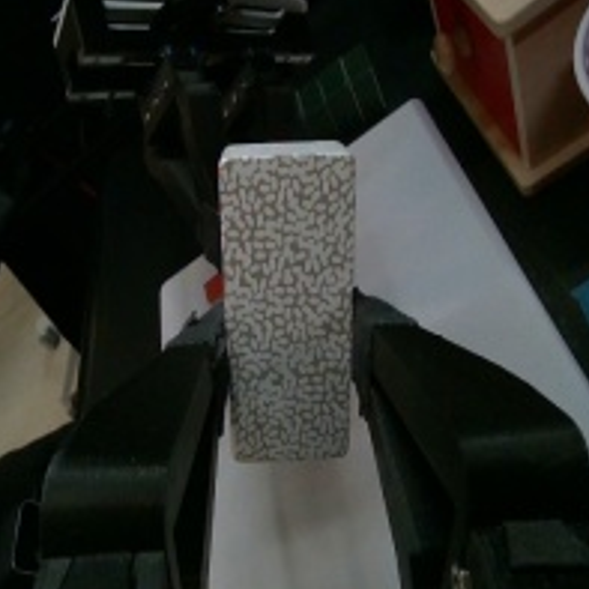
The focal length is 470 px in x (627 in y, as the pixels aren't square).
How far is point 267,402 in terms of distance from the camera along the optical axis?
13.4 cm

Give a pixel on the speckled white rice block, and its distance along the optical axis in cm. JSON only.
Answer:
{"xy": [288, 285], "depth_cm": 12.6}

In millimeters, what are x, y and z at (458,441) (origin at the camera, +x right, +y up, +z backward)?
(27, -18, -79)

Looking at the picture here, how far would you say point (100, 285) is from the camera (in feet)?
1.709

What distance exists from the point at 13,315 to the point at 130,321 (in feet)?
8.316

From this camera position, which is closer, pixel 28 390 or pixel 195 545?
pixel 195 545

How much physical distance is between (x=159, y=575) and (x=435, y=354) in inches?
2.50

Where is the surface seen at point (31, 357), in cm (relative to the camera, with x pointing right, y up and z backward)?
(-131.1, -23.5, -226.0)

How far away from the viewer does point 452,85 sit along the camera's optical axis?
1.175 feet

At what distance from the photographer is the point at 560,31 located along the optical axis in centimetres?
24.2

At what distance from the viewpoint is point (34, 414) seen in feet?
6.678

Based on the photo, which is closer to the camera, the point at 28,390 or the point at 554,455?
the point at 554,455

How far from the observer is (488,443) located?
7.7 cm

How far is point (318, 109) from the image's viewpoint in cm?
38.8

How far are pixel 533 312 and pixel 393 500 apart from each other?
0.629ft

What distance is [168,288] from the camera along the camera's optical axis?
17.61 inches

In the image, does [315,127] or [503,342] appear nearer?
[503,342]

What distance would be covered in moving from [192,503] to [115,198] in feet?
1.782
